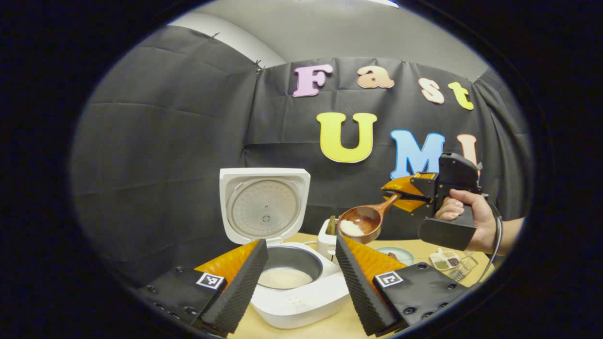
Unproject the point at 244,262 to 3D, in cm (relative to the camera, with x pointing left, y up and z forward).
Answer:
(4.3, -7.9, 9.0)

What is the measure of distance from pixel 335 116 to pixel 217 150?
734 millimetres

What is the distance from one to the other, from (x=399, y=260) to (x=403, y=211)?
13.11 inches

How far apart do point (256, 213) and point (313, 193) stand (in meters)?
0.519

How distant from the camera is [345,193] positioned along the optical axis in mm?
825

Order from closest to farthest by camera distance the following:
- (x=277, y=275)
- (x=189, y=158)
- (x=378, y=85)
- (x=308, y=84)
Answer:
1. (x=277, y=275)
2. (x=189, y=158)
3. (x=378, y=85)
4. (x=308, y=84)

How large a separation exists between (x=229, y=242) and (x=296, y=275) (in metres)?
0.651

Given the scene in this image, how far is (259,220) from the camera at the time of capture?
1.341 feet

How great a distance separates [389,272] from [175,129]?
2.972 feet

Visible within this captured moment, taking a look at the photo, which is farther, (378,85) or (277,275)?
(378,85)

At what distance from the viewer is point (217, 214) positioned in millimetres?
805

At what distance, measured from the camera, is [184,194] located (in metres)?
0.630

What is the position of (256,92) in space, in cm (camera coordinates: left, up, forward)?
(35.6, 69.9, 105.5)

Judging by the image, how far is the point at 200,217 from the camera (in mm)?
700

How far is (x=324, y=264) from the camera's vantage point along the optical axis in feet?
1.106

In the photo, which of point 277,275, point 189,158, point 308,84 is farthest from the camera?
point 308,84

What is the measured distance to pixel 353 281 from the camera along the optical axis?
7.4cm

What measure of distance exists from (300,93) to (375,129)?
573 mm

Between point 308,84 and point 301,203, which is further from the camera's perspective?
point 308,84

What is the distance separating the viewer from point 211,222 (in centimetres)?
75.8

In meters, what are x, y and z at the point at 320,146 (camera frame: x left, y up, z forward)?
(-0.111, 0.147, 0.872)

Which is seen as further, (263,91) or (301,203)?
(263,91)

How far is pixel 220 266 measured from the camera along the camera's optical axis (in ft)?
0.256
